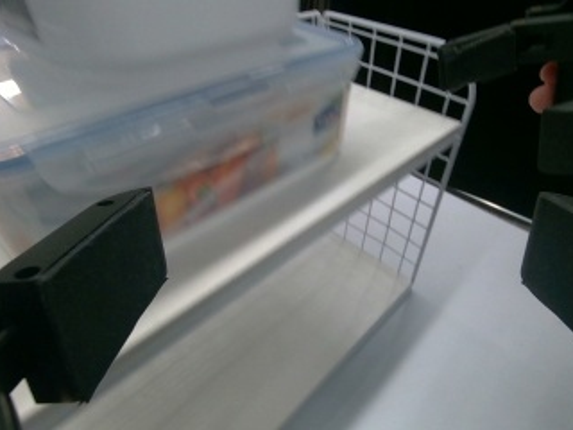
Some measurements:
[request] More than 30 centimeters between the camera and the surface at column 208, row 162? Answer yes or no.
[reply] No.
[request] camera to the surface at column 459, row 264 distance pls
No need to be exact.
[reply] 45 centimeters.
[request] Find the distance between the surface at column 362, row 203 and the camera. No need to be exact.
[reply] 23 centimeters.
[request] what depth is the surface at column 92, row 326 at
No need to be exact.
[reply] 7 centimeters.
